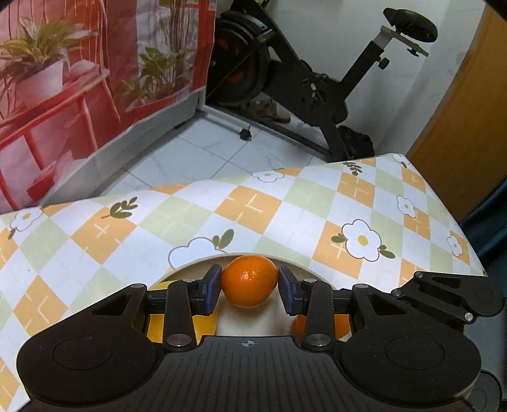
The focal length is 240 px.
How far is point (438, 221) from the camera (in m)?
0.279
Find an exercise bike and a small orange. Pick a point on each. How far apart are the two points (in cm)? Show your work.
Exercise bike: pixel (241, 70), depth: about 93.1 cm
Small orange: pixel (250, 278), depth: about 13.3 cm
Offset in the image plane: about 69.1 cm
Depth offset = 93.1 - 13.3 = 79.8 cm
Distance = sqrt(offset in the image plane^2 + depth offset^2) = sqrt(69.1^2 + 79.8^2) = 105.6 cm
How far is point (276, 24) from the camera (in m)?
0.738
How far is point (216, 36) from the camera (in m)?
0.840
